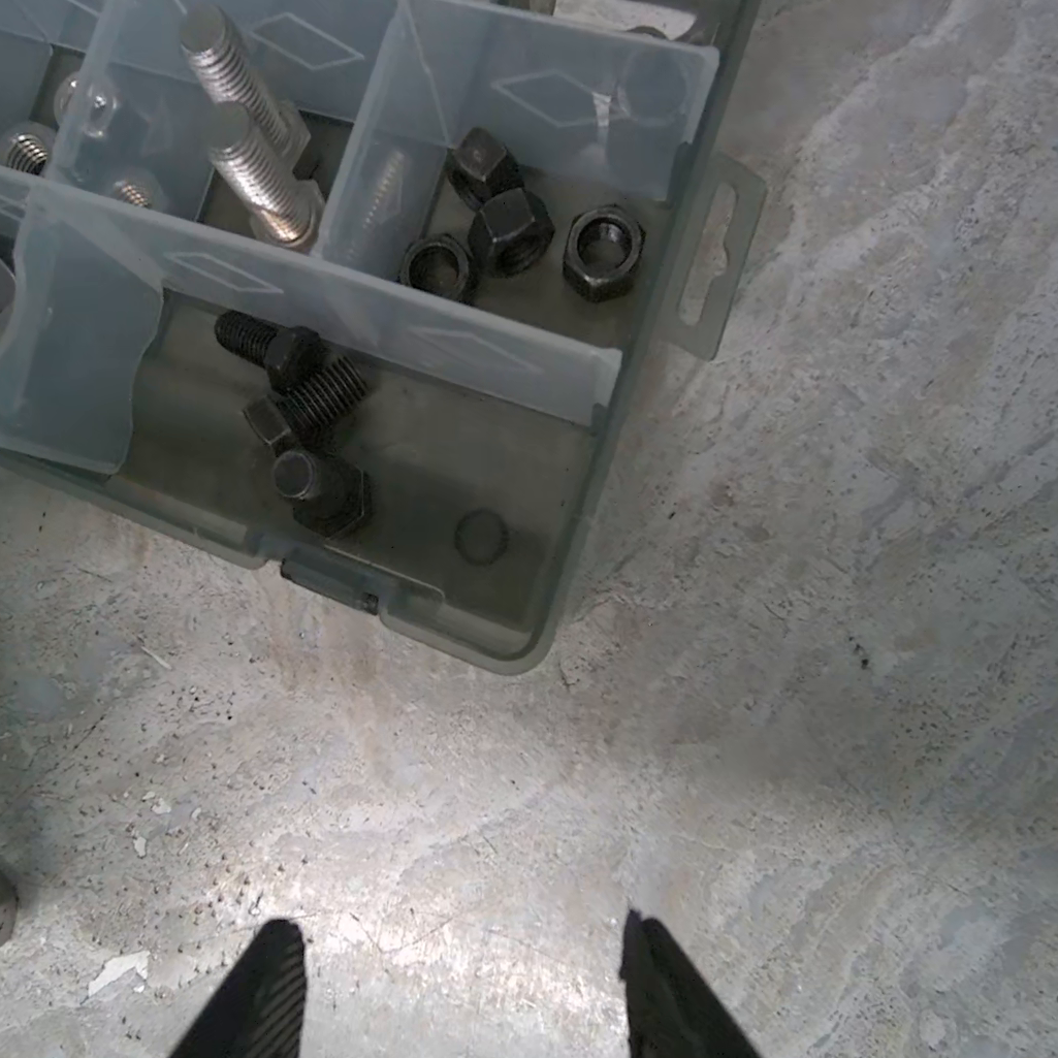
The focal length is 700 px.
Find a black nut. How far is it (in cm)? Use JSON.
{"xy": [514, 223], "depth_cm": 18.7}
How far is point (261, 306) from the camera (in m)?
0.20
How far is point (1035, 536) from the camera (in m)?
0.18
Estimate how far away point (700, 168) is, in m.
0.16
